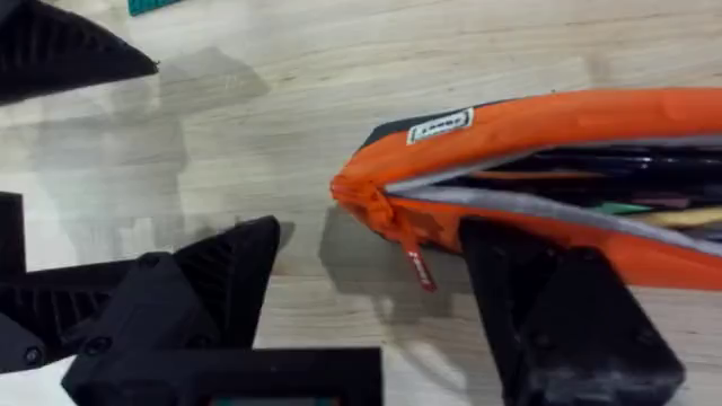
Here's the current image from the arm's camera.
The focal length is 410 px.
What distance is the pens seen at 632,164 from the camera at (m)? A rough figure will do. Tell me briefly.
0.20 m from the camera.
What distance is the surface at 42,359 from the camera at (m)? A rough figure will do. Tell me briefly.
0.17 m from the camera.
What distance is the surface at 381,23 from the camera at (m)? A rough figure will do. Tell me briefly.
0.28 m from the camera.
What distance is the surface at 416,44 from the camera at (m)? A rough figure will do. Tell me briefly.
0.28 m from the camera.
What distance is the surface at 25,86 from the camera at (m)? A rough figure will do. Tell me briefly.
0.21 m from the camera.
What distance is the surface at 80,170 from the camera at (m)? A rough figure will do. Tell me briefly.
0.37 m from the camera.
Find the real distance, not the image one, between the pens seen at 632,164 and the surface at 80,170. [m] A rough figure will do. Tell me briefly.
0.42 m or so.
